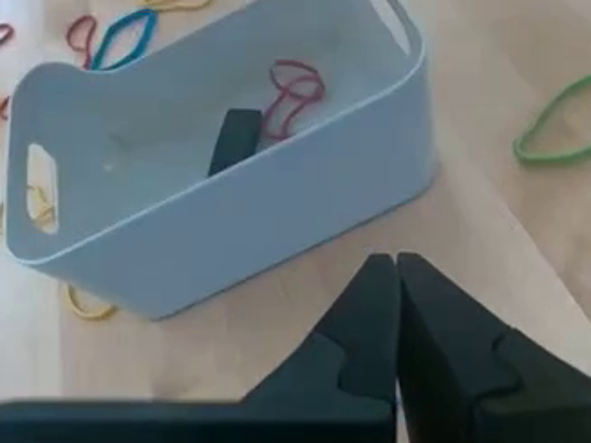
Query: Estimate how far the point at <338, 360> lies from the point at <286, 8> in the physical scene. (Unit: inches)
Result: 12
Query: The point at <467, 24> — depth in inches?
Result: 13
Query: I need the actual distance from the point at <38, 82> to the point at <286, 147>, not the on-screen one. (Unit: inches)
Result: 7
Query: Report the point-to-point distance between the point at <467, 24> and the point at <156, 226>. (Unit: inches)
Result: 9
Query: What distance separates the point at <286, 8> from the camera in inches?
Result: 13
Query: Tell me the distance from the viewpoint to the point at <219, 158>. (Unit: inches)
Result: 13
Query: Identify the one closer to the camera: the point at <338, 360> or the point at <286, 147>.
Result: point at <338, 360>
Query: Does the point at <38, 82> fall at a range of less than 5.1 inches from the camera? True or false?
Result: False.
